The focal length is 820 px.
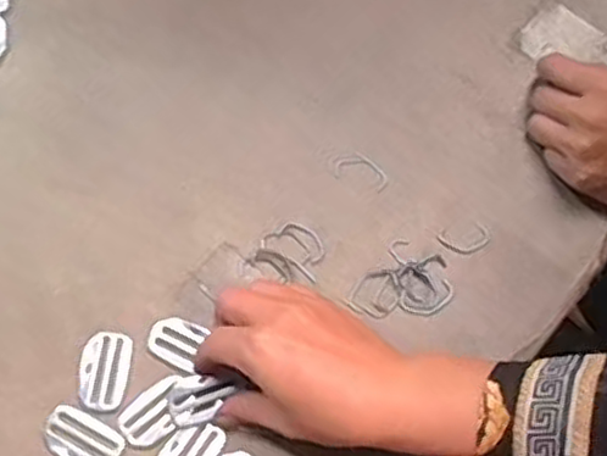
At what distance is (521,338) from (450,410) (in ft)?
0.36

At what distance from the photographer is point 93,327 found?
1.635ft

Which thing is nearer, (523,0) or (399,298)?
(399,298)

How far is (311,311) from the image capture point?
43.0 cm

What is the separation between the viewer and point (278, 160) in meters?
0.53

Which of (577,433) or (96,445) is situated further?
(96,445)

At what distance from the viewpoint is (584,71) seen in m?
0.48

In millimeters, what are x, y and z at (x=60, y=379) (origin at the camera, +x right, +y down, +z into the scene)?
(-141, 89, 489)

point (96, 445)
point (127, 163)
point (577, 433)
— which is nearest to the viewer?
point (577, 433)

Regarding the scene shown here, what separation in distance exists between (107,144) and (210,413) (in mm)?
184

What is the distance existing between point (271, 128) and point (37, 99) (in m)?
0.15

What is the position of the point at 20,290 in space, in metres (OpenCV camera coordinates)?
(-0.169, 0.038, 0.506)

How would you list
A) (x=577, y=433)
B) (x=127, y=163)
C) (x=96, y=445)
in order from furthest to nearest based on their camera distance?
1. (x=127, y=163)
2. (x=96, y=445)
3. (x=577, y=433)

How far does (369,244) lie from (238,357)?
0.413ft

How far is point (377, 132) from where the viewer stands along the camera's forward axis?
1.739 feet

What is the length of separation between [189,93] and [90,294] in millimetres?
145

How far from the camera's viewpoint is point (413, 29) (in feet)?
1.81

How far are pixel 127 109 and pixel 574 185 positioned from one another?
28.8cm

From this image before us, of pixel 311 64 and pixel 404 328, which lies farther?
pixel 311 64

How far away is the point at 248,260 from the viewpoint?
19.92 inches

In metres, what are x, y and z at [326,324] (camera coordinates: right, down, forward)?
(0.012, 0.050, 0.425)

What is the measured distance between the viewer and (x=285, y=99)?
0.54 metres

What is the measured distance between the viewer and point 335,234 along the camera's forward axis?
1.671 feet
